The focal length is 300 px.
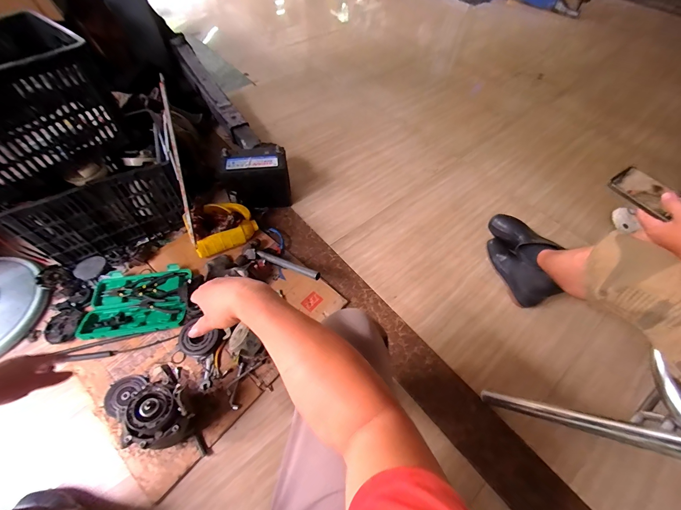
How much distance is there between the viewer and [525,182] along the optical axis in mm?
1379

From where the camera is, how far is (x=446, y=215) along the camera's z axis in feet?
4.057

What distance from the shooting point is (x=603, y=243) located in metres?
0.559

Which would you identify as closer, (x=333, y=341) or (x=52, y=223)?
(x=333, y=341)

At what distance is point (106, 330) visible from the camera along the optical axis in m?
0.860

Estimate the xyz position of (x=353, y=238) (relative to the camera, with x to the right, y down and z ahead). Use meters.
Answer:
(0.052, -0.066, 1.157)

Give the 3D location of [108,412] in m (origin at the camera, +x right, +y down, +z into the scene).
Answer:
(-0.614, 0.417, 0.785)

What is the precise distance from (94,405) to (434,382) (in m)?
0.940

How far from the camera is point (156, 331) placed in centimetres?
88.7

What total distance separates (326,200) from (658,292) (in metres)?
1.025

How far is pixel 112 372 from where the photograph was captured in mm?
838

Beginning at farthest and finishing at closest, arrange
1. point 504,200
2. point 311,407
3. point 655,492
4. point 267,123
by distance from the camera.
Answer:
point 267,123
point 504,200
point 655,492
point 311,407

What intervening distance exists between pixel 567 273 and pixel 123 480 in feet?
3.808

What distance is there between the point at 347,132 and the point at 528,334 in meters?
1.266

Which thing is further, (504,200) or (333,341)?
(504,200)

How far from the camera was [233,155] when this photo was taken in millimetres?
1090

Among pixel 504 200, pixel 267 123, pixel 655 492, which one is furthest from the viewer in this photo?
pixel 267 123

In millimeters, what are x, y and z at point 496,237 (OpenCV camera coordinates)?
(558, -62, 1066)

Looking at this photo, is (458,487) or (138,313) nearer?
(458,487)

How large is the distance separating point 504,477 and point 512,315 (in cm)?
46.8

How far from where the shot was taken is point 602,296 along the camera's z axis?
561 millimetres

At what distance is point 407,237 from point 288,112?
1078 millimetres

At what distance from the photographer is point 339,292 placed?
101.3 centimetres
